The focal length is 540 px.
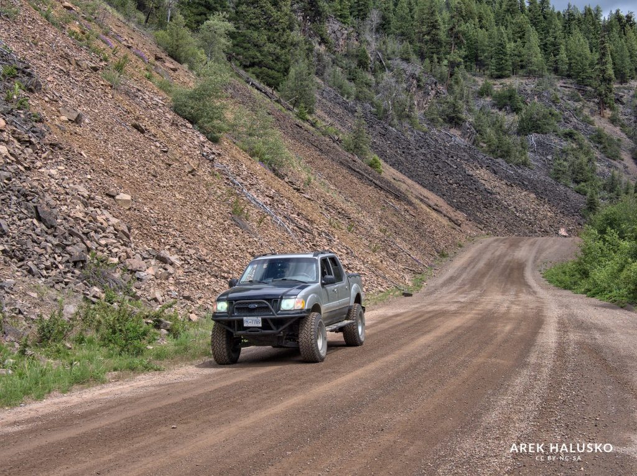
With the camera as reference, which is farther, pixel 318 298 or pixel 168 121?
pixel 168 121

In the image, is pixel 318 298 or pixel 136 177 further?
pixel 136 177

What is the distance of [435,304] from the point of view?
2153 centimetres

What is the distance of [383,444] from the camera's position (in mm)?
5176

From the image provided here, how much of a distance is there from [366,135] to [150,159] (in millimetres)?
32915

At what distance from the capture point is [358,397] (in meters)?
6.95

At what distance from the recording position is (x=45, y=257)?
38.0 ft

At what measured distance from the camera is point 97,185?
605 inches

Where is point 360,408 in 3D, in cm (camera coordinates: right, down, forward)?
(50, 203, 644)

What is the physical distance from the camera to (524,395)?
22.6ft

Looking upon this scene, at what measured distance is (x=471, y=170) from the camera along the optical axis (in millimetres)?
66438

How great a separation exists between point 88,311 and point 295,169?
72.3 feet

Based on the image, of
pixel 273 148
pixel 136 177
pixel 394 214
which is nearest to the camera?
pixel 136 177

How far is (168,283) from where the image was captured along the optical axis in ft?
46.4

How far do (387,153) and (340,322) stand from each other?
49.5m

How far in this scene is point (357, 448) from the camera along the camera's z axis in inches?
201

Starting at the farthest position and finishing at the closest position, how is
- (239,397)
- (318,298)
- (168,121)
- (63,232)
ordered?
(168,121)
(63,232)
(318,298)
(239,397)

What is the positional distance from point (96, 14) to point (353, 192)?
62.7 ft

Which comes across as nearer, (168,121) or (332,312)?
(332,312)

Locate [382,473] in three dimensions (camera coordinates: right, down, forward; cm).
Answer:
(53, 195, 448)

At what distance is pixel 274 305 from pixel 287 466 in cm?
486

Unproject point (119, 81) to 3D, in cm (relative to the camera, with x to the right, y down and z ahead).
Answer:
(-823, -643, 2230)

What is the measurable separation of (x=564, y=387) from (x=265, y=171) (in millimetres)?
21085
